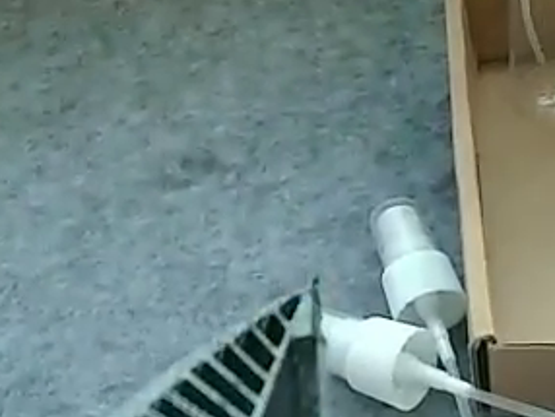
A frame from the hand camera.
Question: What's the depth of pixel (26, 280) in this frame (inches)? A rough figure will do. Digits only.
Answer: 12

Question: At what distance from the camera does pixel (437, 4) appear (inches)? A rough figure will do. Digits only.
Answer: 14

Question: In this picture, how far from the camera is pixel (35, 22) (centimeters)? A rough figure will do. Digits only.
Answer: 41

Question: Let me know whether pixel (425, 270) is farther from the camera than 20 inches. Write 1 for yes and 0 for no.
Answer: 0

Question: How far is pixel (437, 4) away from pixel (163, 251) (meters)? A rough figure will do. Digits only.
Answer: 0.16

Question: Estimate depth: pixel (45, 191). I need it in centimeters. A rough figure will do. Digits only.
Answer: 34

